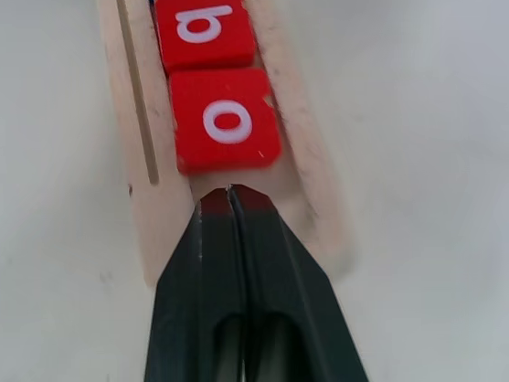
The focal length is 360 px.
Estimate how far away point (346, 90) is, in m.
0.123
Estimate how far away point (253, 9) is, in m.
0.119
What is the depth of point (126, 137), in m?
0.108
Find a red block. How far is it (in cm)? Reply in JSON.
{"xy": [205, 31], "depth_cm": 11.2}
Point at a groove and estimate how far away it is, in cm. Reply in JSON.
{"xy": [123, 18], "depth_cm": 12.0}
